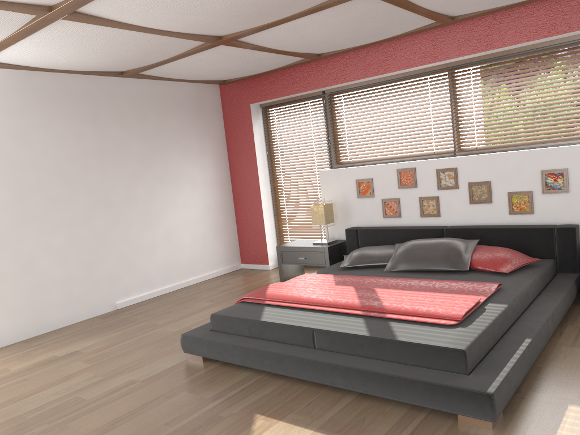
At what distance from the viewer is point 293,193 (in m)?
6.24

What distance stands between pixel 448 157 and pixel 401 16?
1.61m

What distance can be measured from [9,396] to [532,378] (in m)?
3.23

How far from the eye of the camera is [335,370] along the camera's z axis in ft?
9.09

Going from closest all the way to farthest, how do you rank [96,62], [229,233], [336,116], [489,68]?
[96,62], [489,68], [336,116], [229,233]

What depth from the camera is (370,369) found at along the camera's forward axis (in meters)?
2.66

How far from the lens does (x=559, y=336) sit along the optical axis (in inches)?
129

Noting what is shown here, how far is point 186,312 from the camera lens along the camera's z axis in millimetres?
4872

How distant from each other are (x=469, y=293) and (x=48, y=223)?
378 centimetres

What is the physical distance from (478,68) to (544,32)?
65 centimetres

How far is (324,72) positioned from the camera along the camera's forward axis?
5.50m

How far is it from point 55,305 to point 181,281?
59.7 inches

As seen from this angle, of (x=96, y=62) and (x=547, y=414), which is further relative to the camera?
(x=96, y=62)

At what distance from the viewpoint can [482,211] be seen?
457 centimetres

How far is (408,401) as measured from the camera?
252cm

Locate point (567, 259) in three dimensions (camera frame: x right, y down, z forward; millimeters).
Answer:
(2227, 334, 4026)

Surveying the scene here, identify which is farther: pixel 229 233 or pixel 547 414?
pixel 229 233

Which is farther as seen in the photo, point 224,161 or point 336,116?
point 224,161

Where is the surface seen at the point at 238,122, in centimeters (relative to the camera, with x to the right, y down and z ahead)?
(-66, -122, 641)

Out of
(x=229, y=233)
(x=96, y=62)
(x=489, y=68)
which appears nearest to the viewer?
(x=96, y=62)

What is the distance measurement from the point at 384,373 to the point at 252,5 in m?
2.34

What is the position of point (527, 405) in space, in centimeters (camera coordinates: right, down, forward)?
(117, 93, 247)

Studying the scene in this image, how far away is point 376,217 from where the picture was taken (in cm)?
526
